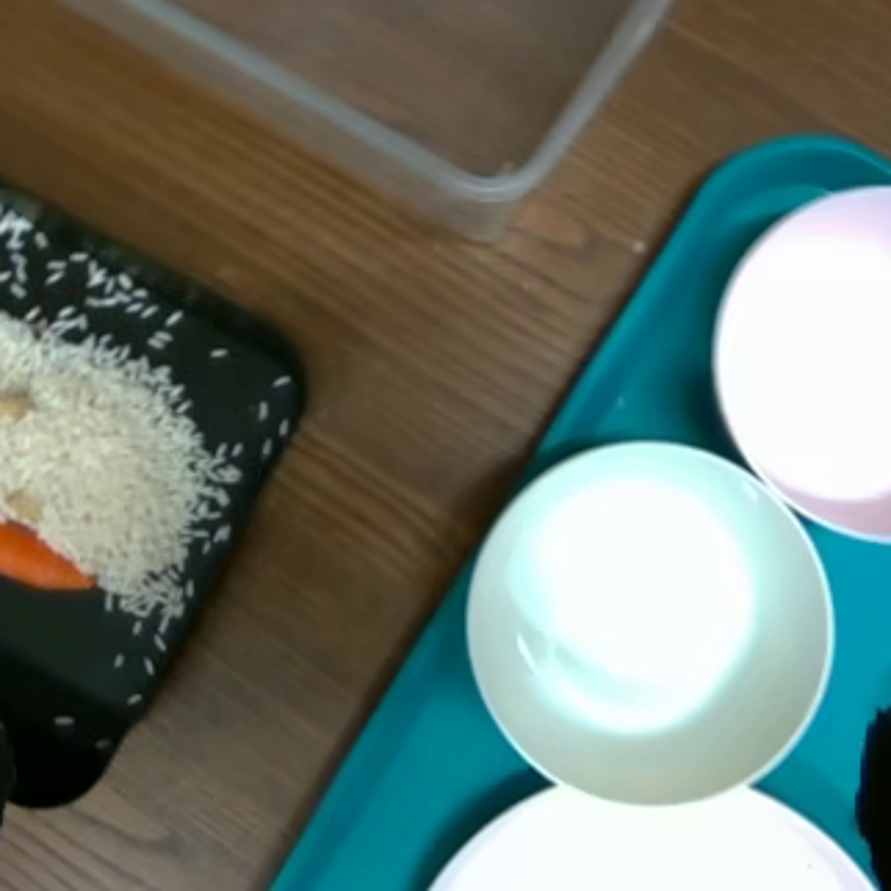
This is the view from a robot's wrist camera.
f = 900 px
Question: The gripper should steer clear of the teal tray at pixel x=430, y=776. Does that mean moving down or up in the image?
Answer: Up

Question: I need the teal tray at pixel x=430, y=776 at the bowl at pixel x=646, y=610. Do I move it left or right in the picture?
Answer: Right

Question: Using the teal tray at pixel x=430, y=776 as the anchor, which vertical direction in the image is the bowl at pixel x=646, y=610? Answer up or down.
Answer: Up

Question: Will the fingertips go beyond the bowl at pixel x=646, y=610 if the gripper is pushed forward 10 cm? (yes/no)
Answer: No

